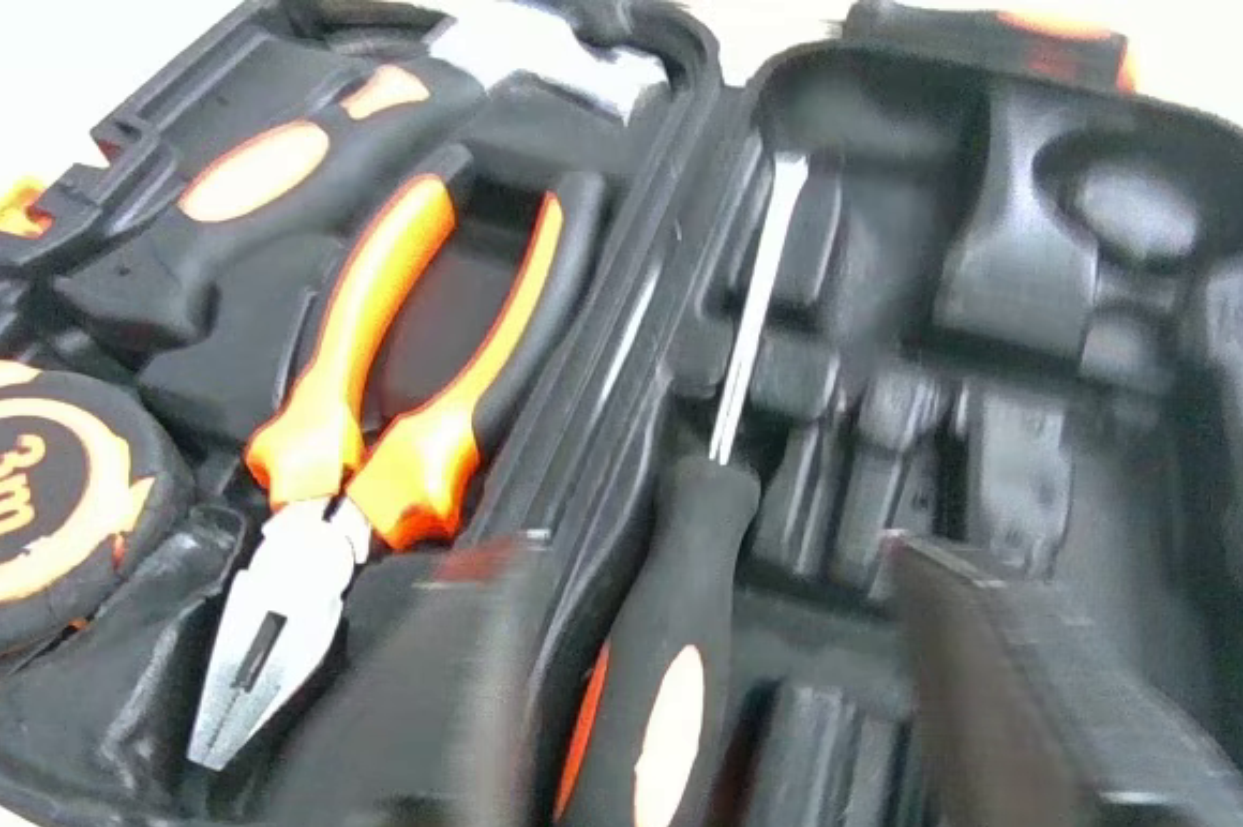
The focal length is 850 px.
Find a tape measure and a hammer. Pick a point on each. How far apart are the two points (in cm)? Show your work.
Tape measure: at (78, 483), depth ≈ 15.0 cm
Hammer: at (307, 172), depth ≈ 19.9 cm
Difference across the image ≈ 7.9 cm
Depth difference = 19.9 - 15.0 = 4.9 cm
Total distance = √(difference across the image² + depth difference²) = √(7.9² + 4.9²) = 9.3 cm
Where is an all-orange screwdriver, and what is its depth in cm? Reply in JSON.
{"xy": [644, 759], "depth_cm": 12.9}
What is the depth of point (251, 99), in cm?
21.8
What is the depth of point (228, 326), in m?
0.179
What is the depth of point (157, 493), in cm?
14.9
